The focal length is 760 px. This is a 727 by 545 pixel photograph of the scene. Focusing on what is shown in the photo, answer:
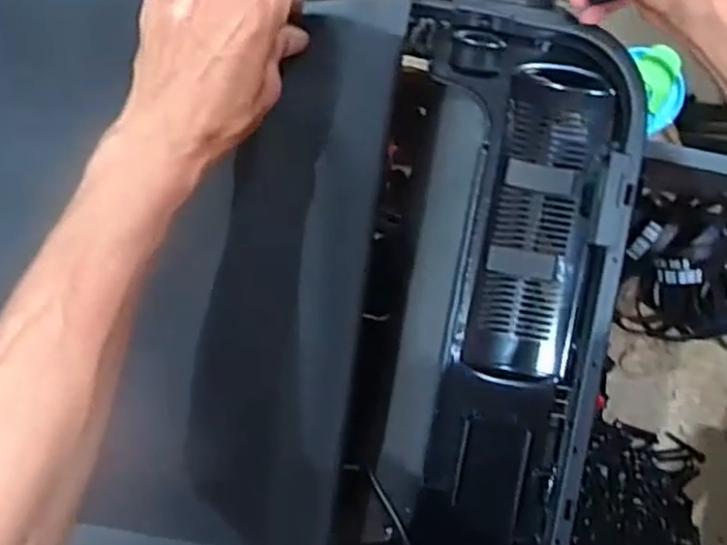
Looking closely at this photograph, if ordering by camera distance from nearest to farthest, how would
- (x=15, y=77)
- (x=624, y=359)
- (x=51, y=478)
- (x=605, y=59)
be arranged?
(x=51, y=478)
(x=605, y=59)
(x=15, y=77)
(x=624, y=359)

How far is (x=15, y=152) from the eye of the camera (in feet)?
2.213

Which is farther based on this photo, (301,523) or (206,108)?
(301,523)

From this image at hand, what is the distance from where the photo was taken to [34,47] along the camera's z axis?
64.6cm

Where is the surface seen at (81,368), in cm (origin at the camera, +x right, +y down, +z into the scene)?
(-13.8, 4.8, 38.7)

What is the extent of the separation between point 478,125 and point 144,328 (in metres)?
0.295

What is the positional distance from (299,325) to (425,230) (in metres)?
0.135

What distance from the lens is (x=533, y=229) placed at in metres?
0.602

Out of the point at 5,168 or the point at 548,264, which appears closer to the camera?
the point at 548,264

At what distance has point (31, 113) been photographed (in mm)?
666

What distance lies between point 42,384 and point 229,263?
19.7cm

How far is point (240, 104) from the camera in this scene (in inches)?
17.44

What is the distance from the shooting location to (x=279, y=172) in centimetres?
53.7

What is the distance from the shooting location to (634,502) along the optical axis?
86.7cm

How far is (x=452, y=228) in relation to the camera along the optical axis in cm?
59.5

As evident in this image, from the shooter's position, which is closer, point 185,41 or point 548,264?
point 185,41

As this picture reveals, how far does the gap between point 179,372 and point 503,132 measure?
1.004ft

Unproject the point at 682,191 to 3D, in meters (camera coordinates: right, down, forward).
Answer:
(0.364, -0.092, 0.834)

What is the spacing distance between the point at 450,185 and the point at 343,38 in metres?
0.144

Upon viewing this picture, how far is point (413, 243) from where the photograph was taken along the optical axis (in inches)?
24.26

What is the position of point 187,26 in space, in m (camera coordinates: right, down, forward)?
(-0.098, -0.139, 0.439)

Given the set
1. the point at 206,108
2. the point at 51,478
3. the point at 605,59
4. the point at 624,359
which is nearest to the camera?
the point at 51,478

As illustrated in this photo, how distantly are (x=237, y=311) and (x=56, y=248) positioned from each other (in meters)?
0.173
